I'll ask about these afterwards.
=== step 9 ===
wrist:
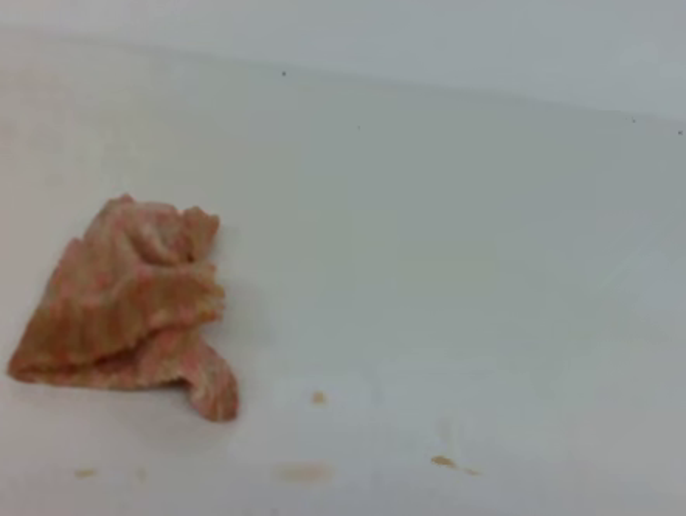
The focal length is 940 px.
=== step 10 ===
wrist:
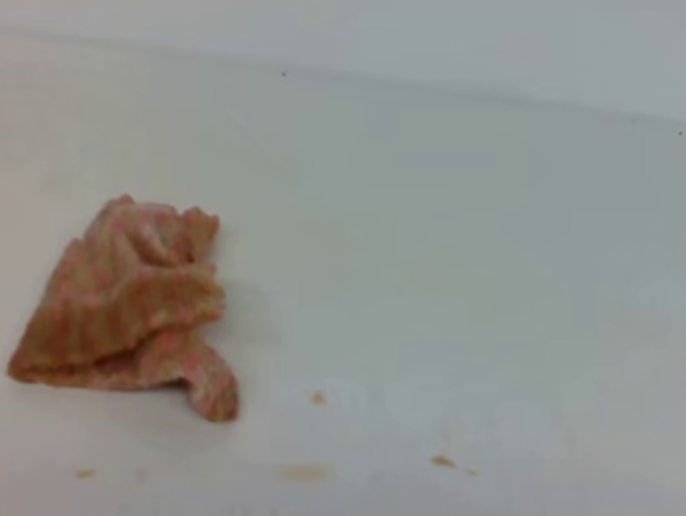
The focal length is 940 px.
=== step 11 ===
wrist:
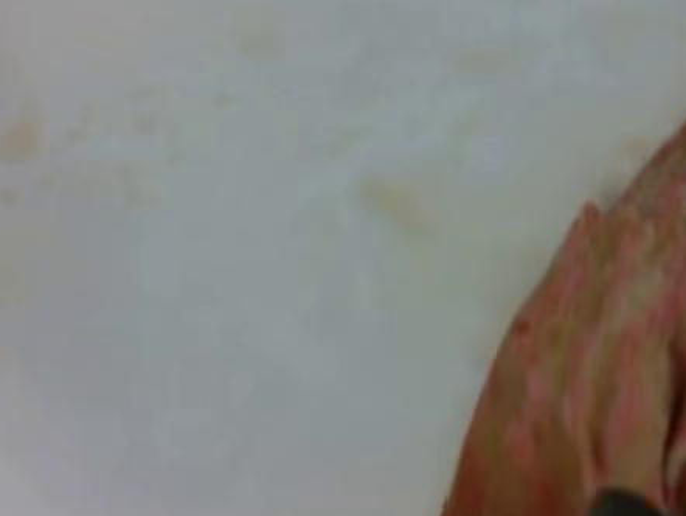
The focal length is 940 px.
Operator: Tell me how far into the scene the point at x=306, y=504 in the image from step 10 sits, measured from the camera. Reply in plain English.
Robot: The point at x=306, y=504 in the image from step 10 sits 0.321 m from the camera.
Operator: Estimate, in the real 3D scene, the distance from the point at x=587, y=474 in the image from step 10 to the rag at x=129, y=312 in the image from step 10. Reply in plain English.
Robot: Straight-line distance, the point at x=587, y=474 in the image from step 10 to the rag at x=129, y=312 in the image from step 10: 0.183 m.
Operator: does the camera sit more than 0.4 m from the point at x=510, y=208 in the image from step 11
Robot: No
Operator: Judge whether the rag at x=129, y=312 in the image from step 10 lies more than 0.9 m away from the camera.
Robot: No
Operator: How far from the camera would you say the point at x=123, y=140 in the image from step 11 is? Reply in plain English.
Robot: Relative to the camera, the point at x=123, y=140 in the image from step 11 sits at a depth of 0.217 m.
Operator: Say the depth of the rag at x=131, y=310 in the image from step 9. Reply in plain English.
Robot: The photo places the rag at x=131, y=310 in the image from step 9 at a depth of 0.357 m.
